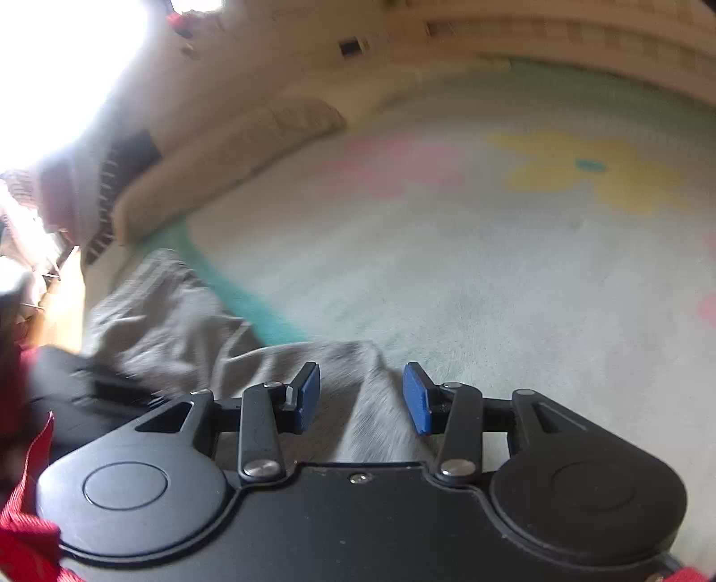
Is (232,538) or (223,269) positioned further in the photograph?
(223,269)

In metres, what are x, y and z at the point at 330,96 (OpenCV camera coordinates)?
(-0.077, -0.459, 0.637)

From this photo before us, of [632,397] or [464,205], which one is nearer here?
[632,397]

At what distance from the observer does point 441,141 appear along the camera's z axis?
0.487 m

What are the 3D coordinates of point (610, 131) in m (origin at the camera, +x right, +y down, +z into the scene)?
(0.432, -0.303, 0.413)

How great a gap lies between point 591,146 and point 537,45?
0.663 meters

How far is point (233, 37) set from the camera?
25.24 inches

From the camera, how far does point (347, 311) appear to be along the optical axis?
11.12 inches

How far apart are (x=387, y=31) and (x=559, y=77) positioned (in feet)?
1.939

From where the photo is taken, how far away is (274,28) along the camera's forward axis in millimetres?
689

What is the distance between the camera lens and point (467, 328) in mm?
238

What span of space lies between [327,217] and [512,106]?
0.485 metres

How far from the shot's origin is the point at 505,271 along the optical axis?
0.878 ft

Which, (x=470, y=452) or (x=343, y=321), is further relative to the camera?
(x=343, y=321)

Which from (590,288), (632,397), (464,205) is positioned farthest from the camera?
(464,205)

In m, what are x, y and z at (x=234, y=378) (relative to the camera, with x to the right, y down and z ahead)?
(-0.086, 0.049, 0.203)

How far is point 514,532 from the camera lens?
4.1cm

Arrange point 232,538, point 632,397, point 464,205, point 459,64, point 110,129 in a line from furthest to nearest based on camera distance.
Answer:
1. point 459,64
2. point 110,129
3. point 464,205
4. point 632,397
5. point 232,538

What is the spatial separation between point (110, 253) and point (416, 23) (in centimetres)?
122.6

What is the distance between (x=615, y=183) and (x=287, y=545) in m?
0.465

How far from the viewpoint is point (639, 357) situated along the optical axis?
175 mm

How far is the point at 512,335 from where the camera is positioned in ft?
0.733

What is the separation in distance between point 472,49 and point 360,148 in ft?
2.573
